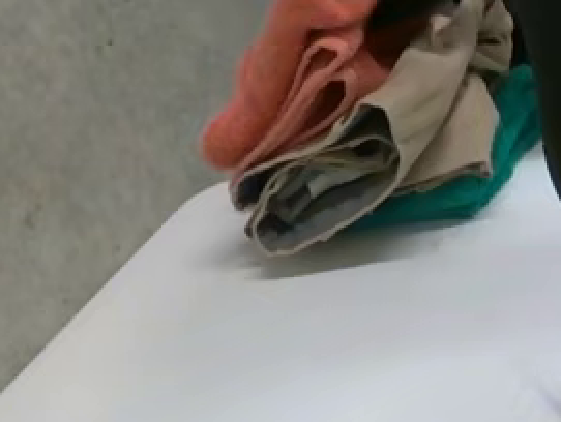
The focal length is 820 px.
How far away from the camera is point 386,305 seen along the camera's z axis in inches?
22.01

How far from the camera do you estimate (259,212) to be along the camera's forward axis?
25.18 inches

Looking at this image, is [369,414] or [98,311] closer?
[369,414]

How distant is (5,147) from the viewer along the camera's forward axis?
775 mm

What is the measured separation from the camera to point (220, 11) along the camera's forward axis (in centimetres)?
110.8

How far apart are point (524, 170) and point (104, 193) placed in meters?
0.44

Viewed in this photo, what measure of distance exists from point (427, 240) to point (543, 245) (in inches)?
3.65

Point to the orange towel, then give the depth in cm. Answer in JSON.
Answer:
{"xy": [292, 52], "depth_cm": 58.8}

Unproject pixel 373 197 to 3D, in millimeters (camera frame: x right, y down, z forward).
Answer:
(64, -10, 586)

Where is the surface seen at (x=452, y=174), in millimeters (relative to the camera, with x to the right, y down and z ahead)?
(118, -26, 585)

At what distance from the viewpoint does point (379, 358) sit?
510 millimetres

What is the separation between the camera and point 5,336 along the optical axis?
29.19 inches

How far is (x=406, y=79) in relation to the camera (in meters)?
0.56

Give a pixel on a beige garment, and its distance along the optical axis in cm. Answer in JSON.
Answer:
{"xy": [406, 135], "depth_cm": 54.8}

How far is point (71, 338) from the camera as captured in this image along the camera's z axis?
768 mm

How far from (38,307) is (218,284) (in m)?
0.19

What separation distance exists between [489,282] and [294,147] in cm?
16.9

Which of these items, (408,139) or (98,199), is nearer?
(408,139)

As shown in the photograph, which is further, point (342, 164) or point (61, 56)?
point (61, 56)
